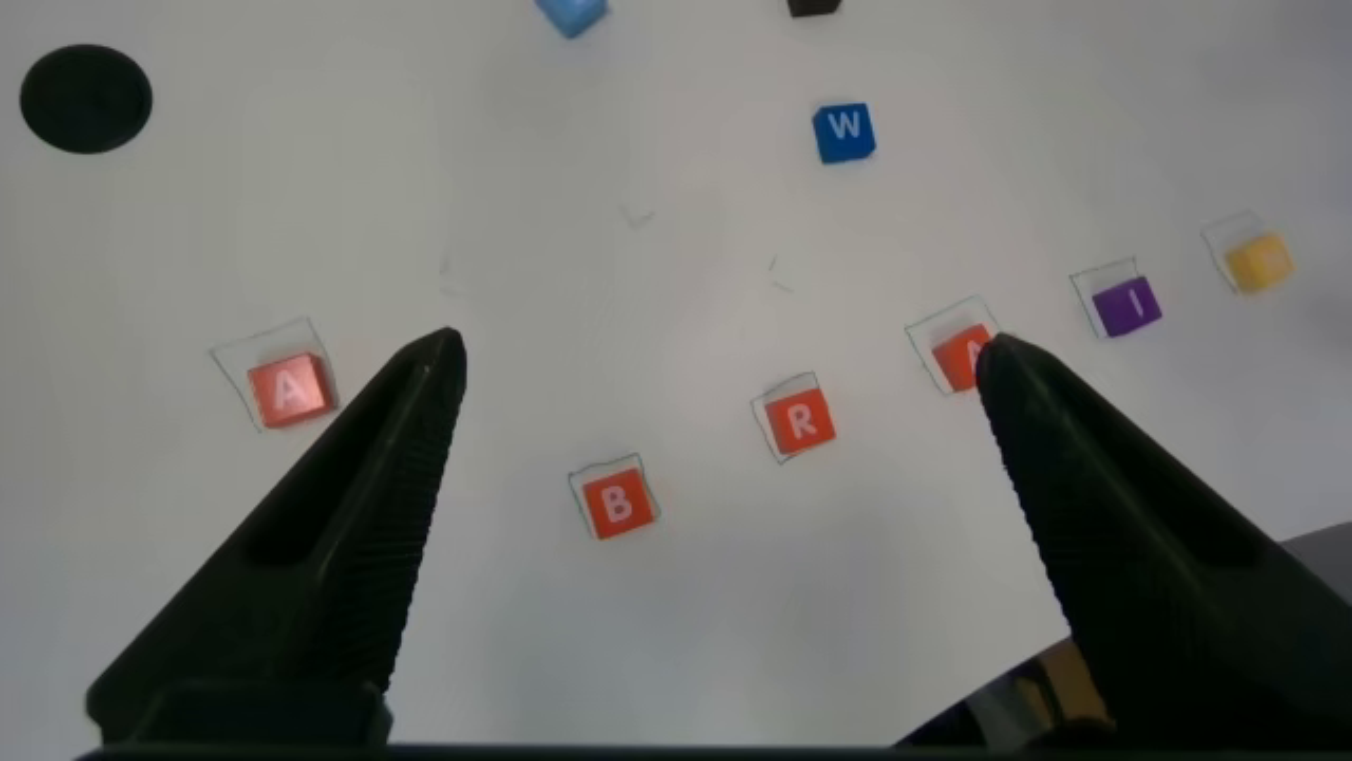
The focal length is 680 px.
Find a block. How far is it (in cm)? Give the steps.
Location: (288, 381)
Edges: (256, 402), (324, 380)
Size in pixels = √((324 − 256)² + (402 − 380)²) = 71 px
Physical size ≈ 3.3 cm
Depth = focal length × physical size ÷ size in pixels = 680 × 3.3 ÷ 71 = 31.6 cm
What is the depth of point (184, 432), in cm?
33.4
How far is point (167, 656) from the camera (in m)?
0.07
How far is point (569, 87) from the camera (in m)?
0.39
